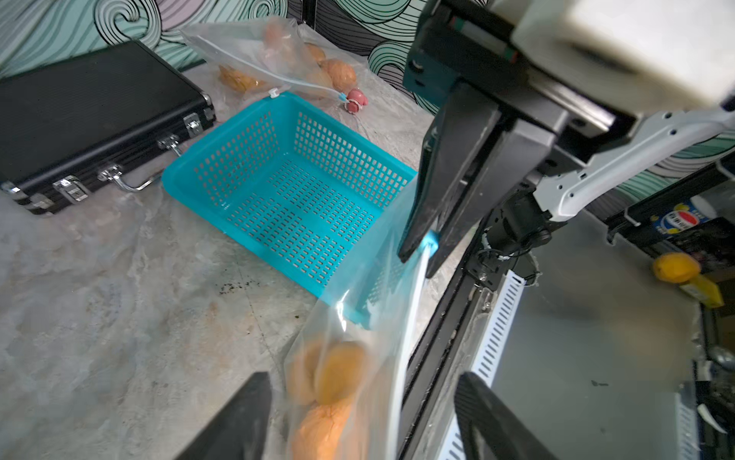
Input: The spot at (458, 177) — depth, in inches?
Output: It's 4.5 in away.
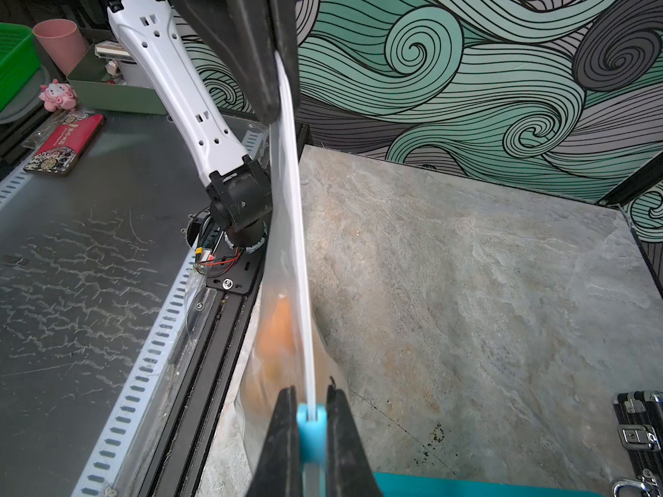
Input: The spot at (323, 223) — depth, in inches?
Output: It's 20.9 in away.
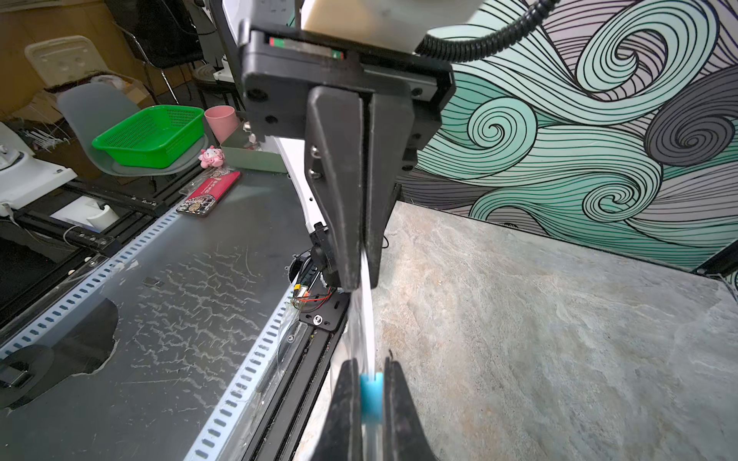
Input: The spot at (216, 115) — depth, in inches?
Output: It's 32.4 in away.
